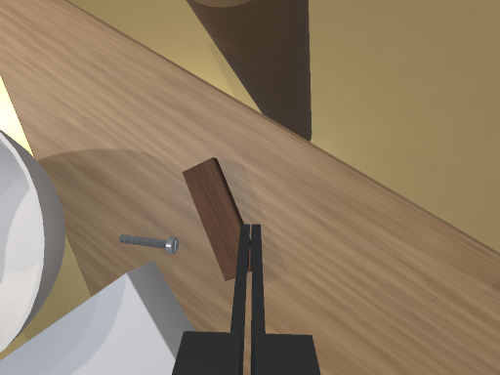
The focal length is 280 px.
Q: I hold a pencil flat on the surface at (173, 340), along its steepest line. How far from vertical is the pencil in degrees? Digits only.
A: 0
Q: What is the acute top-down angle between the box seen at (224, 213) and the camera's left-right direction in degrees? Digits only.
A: 67
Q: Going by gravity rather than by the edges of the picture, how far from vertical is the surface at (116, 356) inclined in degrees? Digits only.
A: 90
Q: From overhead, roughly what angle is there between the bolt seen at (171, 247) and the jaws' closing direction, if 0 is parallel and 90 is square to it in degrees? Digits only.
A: 3
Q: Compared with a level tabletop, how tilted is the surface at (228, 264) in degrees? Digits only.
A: 0
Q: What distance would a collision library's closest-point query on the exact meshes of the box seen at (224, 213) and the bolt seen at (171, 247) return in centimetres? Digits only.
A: 2.3
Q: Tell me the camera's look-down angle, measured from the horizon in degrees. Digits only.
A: 77
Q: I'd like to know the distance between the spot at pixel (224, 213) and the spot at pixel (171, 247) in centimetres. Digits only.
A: 4.3
